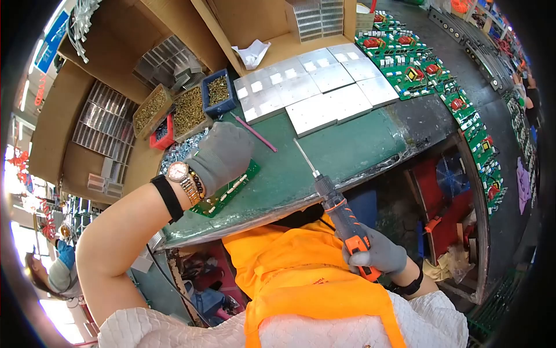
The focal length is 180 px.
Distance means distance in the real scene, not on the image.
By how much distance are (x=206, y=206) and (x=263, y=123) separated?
0.261 m

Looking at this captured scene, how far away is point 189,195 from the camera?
22.8 cm

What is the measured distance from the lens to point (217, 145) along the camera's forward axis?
0.845ft

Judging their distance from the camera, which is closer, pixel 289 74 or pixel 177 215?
pixel 177 215

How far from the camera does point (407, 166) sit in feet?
3.398

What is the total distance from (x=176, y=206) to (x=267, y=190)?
0.241m

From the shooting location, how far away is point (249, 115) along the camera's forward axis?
17.94 inches

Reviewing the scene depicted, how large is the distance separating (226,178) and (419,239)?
124.7cm

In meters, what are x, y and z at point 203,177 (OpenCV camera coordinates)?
(-0.110, 0.014, 0.246)

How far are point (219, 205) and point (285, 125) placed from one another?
26.6 centimetres

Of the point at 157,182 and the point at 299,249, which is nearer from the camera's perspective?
the point at 157,182

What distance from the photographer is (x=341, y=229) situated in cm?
27.2

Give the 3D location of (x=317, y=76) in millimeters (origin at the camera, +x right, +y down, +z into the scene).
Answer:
(110, -257, 445)

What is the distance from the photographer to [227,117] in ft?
1.641

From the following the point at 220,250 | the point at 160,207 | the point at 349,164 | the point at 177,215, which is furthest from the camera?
the point at 220,250

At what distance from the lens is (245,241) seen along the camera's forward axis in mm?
544

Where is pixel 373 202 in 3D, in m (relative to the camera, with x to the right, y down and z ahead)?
(0.305, 0.111, 0.508)

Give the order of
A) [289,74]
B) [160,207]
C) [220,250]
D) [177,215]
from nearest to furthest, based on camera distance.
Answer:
1. [160,207]
2. [177,215]
3. [289,74]
4. [220,250]

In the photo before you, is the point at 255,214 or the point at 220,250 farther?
the point at 220,250

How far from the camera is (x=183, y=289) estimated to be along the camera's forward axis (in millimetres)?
429

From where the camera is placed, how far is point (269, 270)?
402mm

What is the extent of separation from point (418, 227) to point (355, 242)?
0.986 meters

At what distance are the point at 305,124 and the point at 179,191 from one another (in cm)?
31.8
